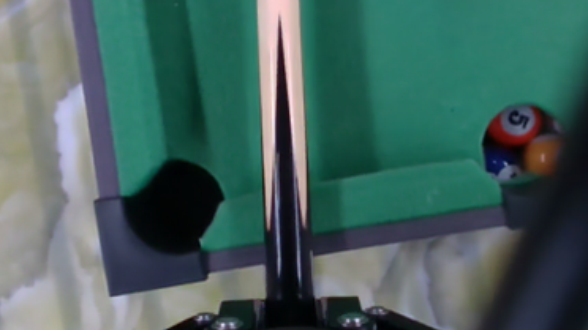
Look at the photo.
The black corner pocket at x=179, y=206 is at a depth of 29.3 centimetres.
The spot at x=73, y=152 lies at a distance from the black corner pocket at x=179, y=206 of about 8.8 centimetres.
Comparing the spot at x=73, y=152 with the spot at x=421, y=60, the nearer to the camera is the spot at x=421, y=60.
